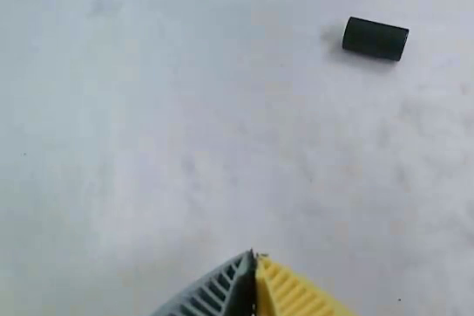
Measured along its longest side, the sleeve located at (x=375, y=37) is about 1.3 inches.
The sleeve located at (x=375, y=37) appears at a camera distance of 8.1 inches.
